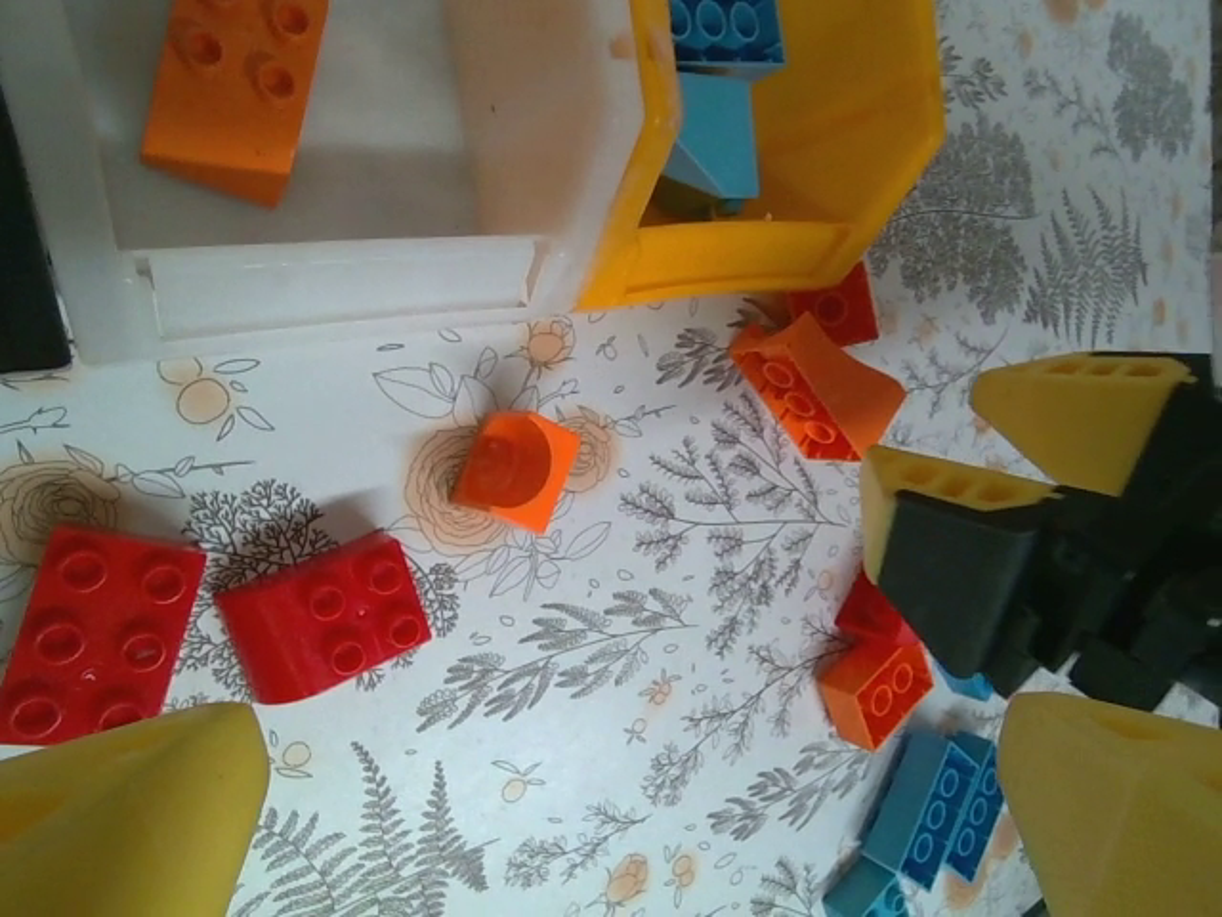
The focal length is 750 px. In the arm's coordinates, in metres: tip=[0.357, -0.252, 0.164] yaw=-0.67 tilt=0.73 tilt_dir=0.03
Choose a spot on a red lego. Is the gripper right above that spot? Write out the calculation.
Red lego: at (100, 639)
Spot straight below the gripper: (360, 590)
Offset right in the picture ≈ -0.058 m
Offset up in the picture ≈ -0.005 m
Picture right, in the arm's axes = (cos(yaw), sin(yaw)) = (cos(-0.67), sin(-0.67)) = (0.784, -0.621)
Picture up, in the arm's axes = (-sin(yaw), cos(yaw)) = (0.621, 0.784)
Move = offset right * picture right + offset up * picture up = -0.058 * (0.784, -0.621) + (-0.005) * (0.621, 0.784) = (-0.049, 0.032) m
New position = tip + move = (0.357, -0.252) + (-0.049, 0.032) = (0.308, -0.220) m
Distance to move = sqrt((-0.049)^2 + 0.032^2) = 0.059 m
Lined up (within 0.02 m)? 0.059 >= 0.02, so no
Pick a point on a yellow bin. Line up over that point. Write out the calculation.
Yellow bin: at (850, 125)
Spot straight below the gripper: (360, 590)
Offset right in the picture ≈ 0.157 m
Offset up in the picture ≈ 0.146 m
Picture right, in the arm's axes = (cos(yaw), sin(yaw)) = (cos(-0.67), sin(-0.67)) = (0.784, -0.621)
Picture up, in the arm's axes = (-sin(yaw), cos(yaw)) = (0.621, 0.784)
Move = offset right * picture right + offset up * picture up = 0.157 * (0.784, -0.621) + 0.146 * (0.621, 0.784) = (0.214, 0.017) m
New position = tip + move = (0.357, -0.252) + (0.214, 0.017) = (0.571, -0.235) m
Distance to move = sqrt(0.214^2 + 0.017^2) = 0.215 m
Lined up before the move (within 0.02 m)? 0.215 >= 0.02, so no
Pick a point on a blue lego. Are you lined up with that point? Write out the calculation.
Blue lego: at (715, 148)
Spot straight below the gripper: (360, 590)
Offset right in the picture ≈ 0.109 m
Offset up in the picture ≈ 0.134 m
Picture right, in the arm's axes = (cos(yaw), sin(yaw)) = (cos(-0.67), sin(-0.67)) = (0.784, -0.621)
Picture up, in the arm's axes = (-sin(yaw), cos(yaw)) = (0.621, 0.784)
Move = offset right * picture right + offset up * picture up = 0.109 * (0.784, -0.621) + 0.134 * (0.621, 0.784) = (0.169, 0.037) m
New position = tip + move = (0.357, -0.252) + (0.169, 0.037) = (0.526, -0.215) m
Distance to move = sqrt(0.169^2 + 0.037^2) = 0.173 m
Lined up (within 0.02 m)? 0.173 >= 0.02, so no
